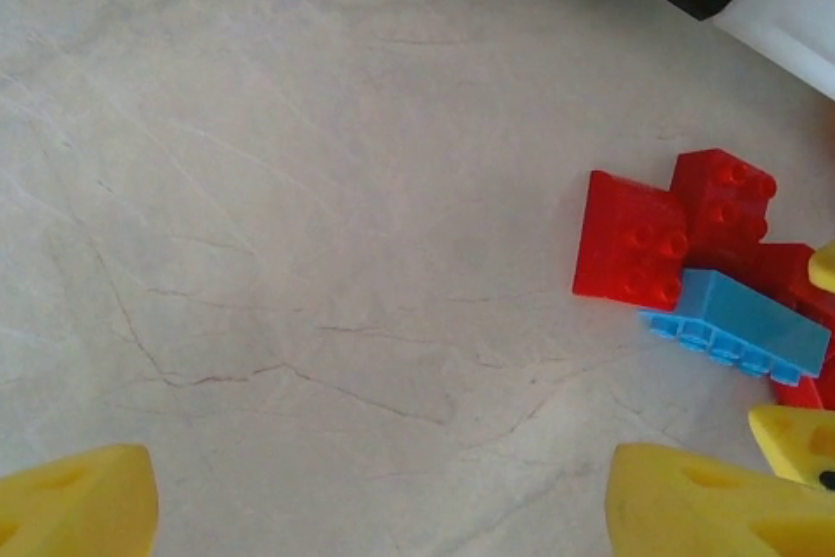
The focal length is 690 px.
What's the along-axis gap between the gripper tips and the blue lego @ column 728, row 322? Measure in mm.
Approx. 130 mm.
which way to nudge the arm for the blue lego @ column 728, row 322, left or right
Right.
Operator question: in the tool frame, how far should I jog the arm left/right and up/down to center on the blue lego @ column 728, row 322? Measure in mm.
Right by 123 mm; down by 64 mm.
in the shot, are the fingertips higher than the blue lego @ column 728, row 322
No.
